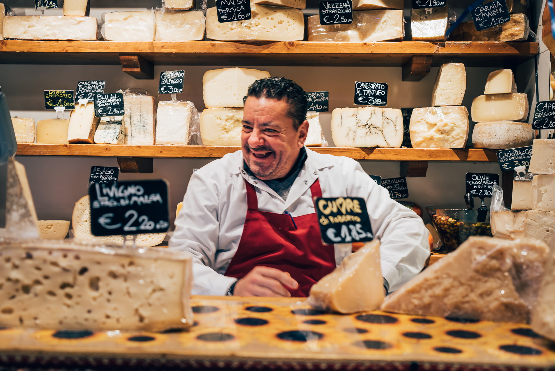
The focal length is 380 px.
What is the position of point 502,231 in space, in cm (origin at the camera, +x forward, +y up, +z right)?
(196, -24, 116)

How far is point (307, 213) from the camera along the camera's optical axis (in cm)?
182

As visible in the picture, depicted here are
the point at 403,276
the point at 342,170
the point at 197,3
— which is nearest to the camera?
the point at 403,276

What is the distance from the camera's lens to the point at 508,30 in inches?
88.4

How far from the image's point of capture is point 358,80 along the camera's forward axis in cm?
266

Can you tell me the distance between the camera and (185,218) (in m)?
1.76

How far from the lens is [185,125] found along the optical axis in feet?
7.79

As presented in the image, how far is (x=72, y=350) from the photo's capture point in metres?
0.64

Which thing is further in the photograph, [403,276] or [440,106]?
[440,106]

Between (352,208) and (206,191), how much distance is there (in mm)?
1018

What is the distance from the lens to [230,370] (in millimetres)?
636

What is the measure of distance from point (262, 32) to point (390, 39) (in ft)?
2.49

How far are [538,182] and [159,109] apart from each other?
202cm

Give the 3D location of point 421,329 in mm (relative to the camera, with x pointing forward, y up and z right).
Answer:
(769, -289, 291)

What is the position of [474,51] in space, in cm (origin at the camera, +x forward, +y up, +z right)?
(225, 79, 116)

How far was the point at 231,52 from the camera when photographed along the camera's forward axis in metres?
2.28

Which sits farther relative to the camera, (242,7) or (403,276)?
(242,7)

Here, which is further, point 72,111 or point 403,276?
point 72,111

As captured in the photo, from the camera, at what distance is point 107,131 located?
2.37 metres

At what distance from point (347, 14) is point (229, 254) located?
5.08 ft

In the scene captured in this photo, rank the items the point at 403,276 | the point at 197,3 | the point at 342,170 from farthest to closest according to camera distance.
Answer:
the point at 197,3 > the point at 342,170 > the point at 403,276

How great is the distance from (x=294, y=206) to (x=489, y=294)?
3.49 ft

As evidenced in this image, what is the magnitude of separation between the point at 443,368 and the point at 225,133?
1934 mm
